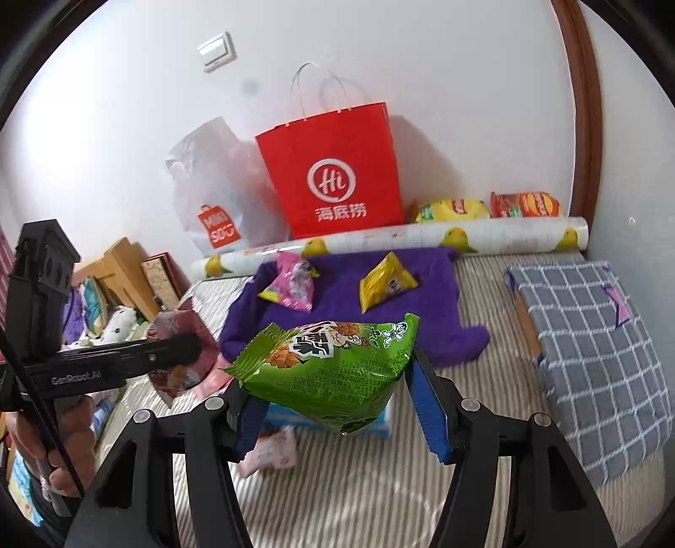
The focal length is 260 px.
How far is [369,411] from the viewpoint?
0.325 feet

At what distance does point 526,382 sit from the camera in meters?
0.24

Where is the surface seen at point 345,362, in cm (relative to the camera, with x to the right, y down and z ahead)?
(0.1, 2.8, 9.4)

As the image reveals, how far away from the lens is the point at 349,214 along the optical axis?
469 millimetres

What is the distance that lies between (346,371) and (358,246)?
14.49 inches

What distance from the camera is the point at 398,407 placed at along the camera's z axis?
0.27 metres

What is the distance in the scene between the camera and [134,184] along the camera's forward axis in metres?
0.60

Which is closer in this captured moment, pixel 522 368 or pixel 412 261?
pixel 522 368

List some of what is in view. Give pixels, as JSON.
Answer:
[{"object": "blue box", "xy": [380, 417]}]

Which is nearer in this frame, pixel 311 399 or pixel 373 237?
pixel 311 399

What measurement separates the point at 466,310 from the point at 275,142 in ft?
1.35

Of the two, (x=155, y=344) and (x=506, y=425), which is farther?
(x=155, y=344)

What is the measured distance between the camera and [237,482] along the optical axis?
22.1cm

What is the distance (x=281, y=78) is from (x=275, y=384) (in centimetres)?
57.0

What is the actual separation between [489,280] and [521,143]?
335 mm

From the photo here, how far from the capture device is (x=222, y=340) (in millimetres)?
349

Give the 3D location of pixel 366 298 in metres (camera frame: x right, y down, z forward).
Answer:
(0.035, 0.018, 0.383)

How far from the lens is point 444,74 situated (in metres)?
0.35
